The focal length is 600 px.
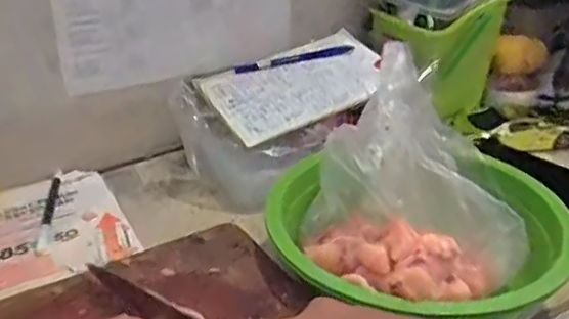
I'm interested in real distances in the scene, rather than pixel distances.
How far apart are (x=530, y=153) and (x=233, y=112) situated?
356mm

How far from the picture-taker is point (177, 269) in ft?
1.54

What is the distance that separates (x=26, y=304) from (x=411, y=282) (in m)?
0.28

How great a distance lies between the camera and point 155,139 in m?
0.69

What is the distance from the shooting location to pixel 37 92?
2.234ft

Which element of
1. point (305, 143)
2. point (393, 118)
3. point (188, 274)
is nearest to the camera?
point (393, 118)

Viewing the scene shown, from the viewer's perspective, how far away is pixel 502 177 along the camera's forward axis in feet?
1.81

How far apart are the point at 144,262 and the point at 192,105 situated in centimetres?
25.2

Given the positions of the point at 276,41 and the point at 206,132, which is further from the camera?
the point at 276,41

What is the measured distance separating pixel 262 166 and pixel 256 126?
0.04 meters

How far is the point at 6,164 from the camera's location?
698mm

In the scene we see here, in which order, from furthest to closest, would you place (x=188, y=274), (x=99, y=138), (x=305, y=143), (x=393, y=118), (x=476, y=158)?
(x=99, y=138) → (x=305, y=143) → (x=476, y=158) → (x=188, y=274) → (x=393, y=118)

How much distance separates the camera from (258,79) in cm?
69.6

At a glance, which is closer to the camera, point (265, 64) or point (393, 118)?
point (393, 118)

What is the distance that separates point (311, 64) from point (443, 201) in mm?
312

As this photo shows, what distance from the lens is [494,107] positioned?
2.655ft

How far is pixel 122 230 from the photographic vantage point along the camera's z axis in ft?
1.93

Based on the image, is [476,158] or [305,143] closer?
[476,158]

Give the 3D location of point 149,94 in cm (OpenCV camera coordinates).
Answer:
(-15.2, -7.3, 67.4)

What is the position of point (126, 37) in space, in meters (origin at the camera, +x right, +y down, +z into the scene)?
(-0.176, -0.136, 0.665)

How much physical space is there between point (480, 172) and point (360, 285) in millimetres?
223

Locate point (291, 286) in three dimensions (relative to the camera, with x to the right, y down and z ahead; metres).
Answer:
(0.005, 0.097, 0.457)

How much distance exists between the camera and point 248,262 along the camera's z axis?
18.90 inches
